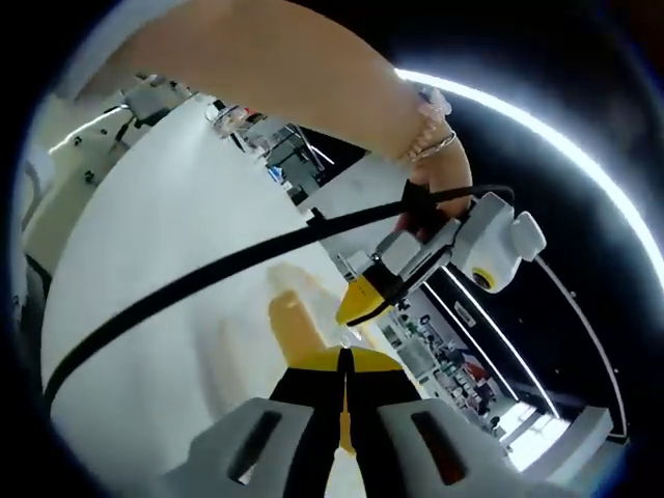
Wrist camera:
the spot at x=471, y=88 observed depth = 133.3 centimetres.
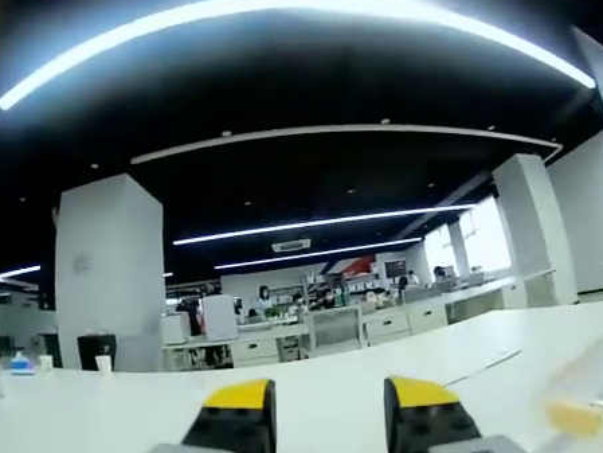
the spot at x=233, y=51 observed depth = 187.0 centimetres.
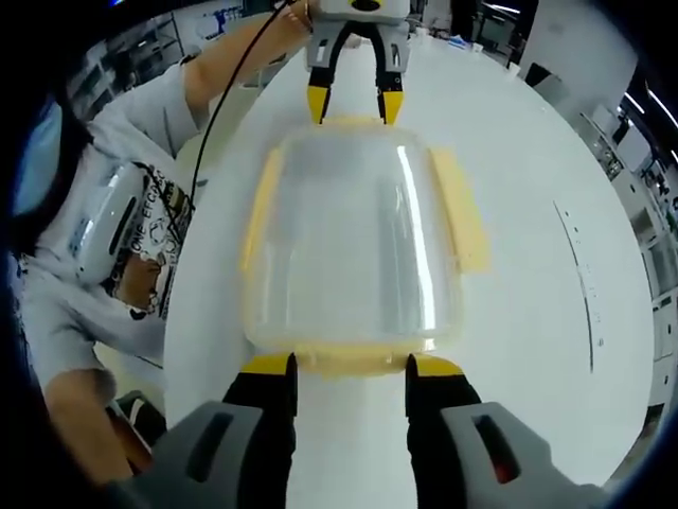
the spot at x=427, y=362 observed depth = 9.2 centimetres.
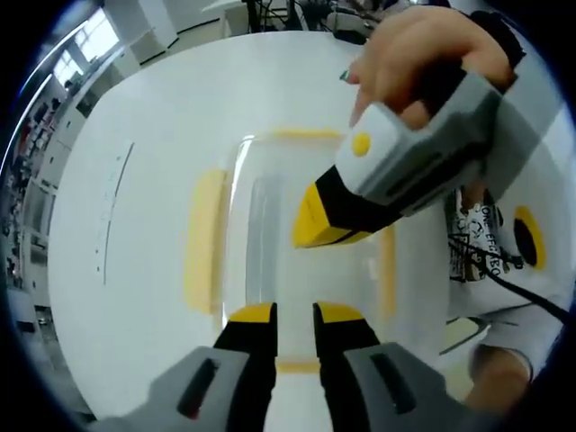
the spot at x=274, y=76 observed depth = 29.4 centimetres.
